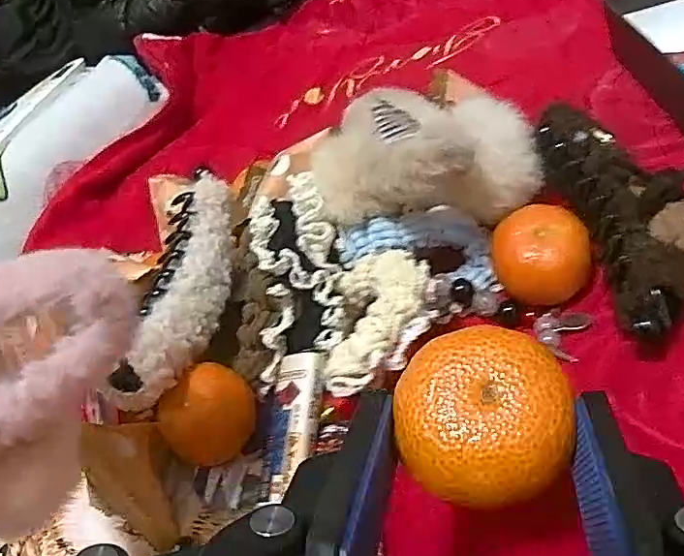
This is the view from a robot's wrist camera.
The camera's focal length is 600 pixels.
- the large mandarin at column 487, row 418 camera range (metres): 0.11
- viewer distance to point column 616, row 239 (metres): 0.18
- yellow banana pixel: Not in this picture
